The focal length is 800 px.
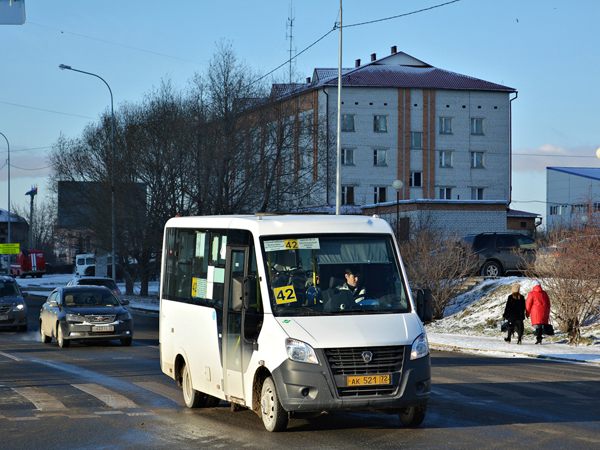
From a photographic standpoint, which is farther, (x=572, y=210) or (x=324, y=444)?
(x=572, y=210)

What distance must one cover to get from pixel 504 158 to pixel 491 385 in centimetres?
5635

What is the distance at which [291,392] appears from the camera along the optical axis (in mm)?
8071

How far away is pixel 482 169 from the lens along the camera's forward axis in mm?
66263

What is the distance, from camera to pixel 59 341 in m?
19.9

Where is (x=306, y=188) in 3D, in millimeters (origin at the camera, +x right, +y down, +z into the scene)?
(321, -1711, 36999)

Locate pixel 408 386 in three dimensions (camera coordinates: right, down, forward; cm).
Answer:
(112, 166, 818)

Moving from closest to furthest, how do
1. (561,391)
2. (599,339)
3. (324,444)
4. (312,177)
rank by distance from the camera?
1. (324,444)
2. (561,391)
3. (599,339)
4. (312,177)

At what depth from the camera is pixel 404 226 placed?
3586 cm

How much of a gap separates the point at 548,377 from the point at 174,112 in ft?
96.0

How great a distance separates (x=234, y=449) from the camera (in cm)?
765

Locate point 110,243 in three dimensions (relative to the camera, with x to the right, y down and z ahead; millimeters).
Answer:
(-10030, 978, 42377)

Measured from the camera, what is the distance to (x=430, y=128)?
6540cm

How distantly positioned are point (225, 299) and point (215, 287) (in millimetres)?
453

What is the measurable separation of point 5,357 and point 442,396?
1053 cm

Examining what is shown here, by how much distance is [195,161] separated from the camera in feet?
120

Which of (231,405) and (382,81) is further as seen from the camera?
(382,81)

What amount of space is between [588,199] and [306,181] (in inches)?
713

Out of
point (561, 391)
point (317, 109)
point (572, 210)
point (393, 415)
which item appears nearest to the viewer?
point (393, 415)

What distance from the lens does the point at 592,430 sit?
854 centimetres

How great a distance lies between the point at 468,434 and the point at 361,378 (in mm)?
1324

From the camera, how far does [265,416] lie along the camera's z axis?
8.60 meters

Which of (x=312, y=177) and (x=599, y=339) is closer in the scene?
(x=599, y=339)
